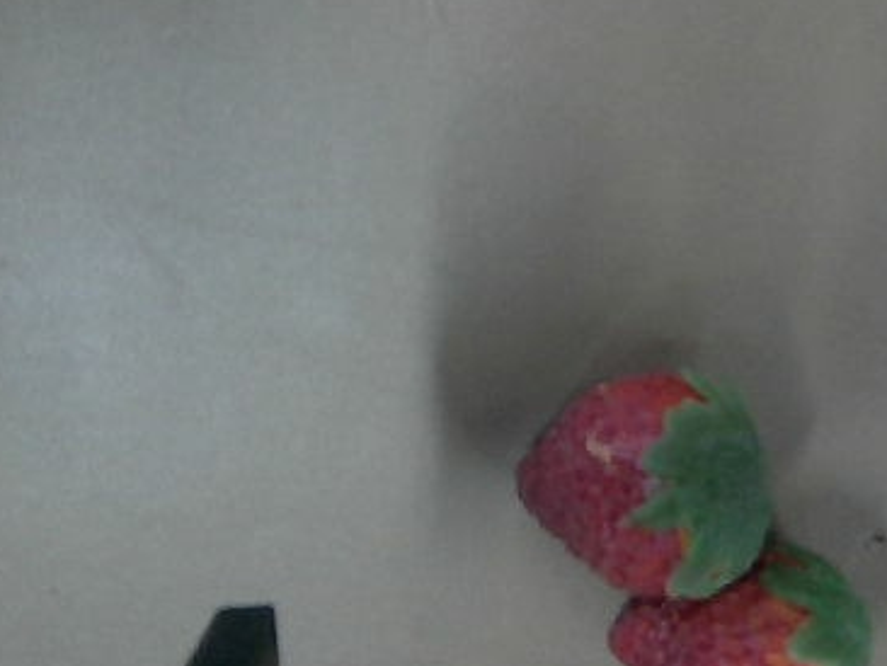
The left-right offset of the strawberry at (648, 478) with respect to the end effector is 0.4 cm to the right.
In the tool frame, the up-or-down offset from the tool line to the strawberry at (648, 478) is 2.5 cm up.
